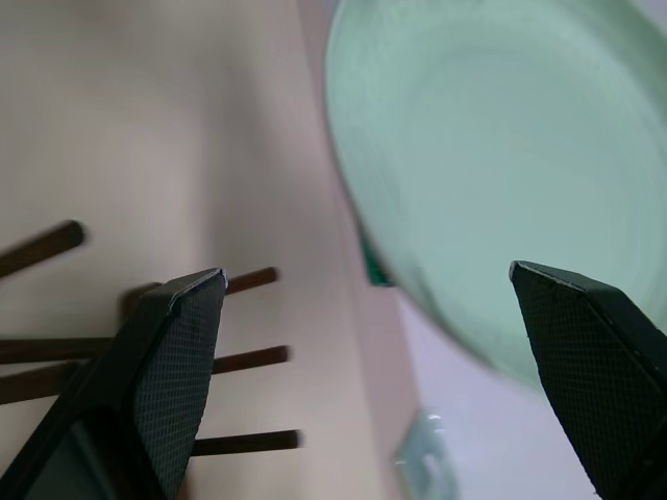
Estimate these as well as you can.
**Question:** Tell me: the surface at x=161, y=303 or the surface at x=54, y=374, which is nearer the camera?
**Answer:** The surface at x=161, y=303

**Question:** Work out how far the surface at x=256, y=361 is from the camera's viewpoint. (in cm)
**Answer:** 19.6 cm

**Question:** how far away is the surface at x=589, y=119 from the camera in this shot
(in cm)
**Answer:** 19.3 cm

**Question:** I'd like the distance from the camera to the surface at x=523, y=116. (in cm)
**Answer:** 18.1 cm

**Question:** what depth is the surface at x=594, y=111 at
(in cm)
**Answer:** 19.5 cm

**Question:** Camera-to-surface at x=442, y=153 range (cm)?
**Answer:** 15.7 cm

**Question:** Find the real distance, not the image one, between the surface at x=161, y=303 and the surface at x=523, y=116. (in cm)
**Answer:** 17.3 cm

